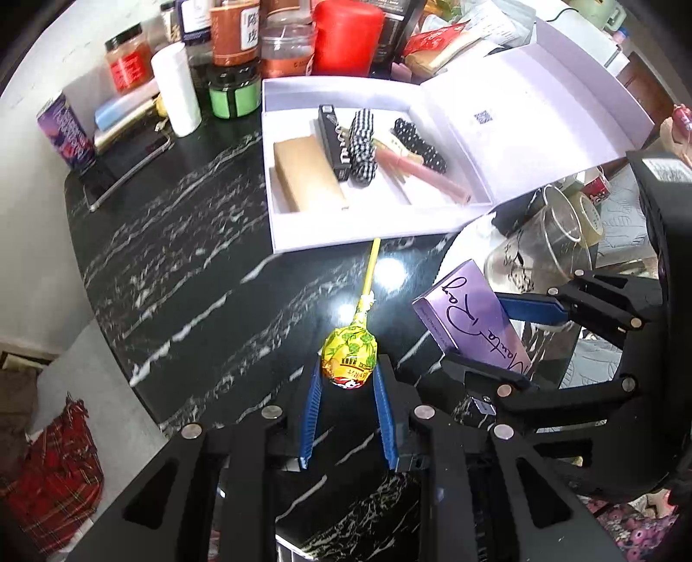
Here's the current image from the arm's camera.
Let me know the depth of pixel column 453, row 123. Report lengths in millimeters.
Roughly 258 millimeters from the viewpoint.

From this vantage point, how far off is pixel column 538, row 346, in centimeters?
I'd estimate 26.6 centimeters.

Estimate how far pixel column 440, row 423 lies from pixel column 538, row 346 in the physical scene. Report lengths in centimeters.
Roughly 29.3 centimeters in a straight line.

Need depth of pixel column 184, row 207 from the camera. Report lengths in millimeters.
It's roughly 237 millimeters from the lens.

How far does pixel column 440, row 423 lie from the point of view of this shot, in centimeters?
7.1 centimeters, roughly.

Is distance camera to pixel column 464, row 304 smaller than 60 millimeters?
No

